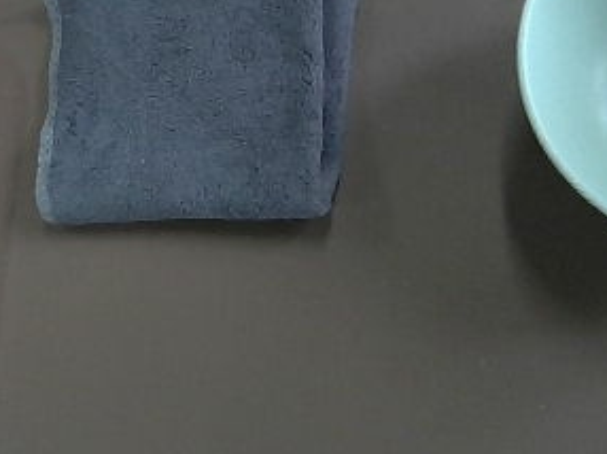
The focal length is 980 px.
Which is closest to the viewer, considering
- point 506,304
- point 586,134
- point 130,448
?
point 586,134

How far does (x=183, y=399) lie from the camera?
0.383m

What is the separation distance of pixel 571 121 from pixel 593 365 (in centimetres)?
8.5

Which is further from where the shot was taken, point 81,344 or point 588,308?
point 81,344

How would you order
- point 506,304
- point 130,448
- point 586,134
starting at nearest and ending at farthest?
1. point 586,134
2. point 506,304
3. point 130,448

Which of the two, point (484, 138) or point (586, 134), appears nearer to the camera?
point (586, 134)

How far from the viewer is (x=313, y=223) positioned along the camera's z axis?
383mm

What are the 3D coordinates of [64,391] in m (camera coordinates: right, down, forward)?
(-0.094, 0.064, 0.396)

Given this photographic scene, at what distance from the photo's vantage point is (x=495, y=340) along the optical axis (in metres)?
0.358

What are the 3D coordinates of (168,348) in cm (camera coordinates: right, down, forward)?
(-5.2, 4.7, 38.8)

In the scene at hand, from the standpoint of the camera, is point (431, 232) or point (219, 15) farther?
point (219, 15)

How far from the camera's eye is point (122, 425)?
0.387m

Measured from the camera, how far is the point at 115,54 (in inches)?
16.09

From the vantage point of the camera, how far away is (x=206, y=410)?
380mm

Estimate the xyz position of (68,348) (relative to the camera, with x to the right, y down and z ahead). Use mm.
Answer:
(-93, 48, 399)

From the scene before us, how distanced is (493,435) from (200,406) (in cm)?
10.9

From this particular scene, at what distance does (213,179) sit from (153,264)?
0.143 ft

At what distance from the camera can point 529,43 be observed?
31.8 cm

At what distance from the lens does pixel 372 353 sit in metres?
0.368

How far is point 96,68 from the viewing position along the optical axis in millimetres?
409

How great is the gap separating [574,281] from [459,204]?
0.049 m

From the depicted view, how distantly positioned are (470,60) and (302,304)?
11.5 centimetres

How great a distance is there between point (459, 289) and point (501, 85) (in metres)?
0.080
